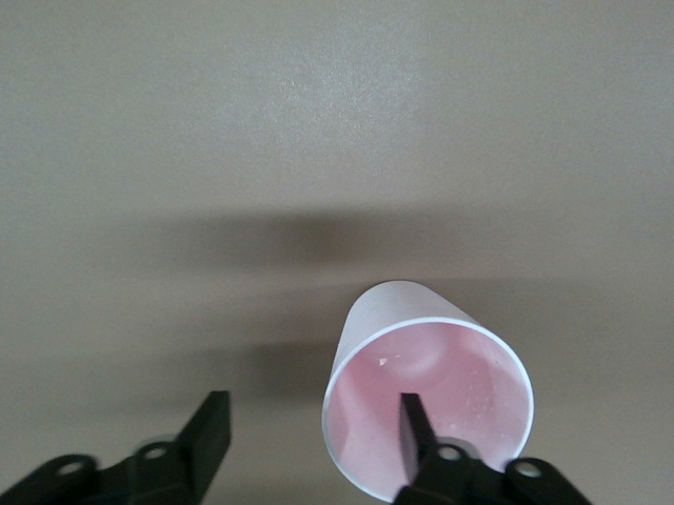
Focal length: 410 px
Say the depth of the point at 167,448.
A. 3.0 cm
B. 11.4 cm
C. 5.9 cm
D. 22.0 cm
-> B
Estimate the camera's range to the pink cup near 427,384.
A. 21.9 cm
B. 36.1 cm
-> A
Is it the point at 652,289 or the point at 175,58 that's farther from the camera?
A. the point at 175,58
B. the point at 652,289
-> B
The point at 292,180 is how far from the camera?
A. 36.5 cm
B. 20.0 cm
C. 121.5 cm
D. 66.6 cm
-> B
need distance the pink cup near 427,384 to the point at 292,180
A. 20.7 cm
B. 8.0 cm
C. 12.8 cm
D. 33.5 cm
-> C
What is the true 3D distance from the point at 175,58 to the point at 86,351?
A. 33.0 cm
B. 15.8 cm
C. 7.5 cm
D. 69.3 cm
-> B
